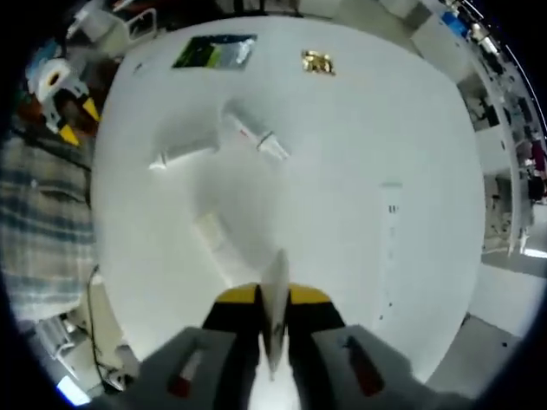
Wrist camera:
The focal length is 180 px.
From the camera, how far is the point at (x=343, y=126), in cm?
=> approx. 26.7cm
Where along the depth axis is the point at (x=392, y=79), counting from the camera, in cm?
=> approx. 27.9cm
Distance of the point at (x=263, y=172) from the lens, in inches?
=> approx. 10.1in
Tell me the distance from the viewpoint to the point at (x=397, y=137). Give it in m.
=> approx. 0.275m
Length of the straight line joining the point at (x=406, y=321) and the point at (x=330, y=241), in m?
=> approx. 0.322m
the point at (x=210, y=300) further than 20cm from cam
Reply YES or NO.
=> YES
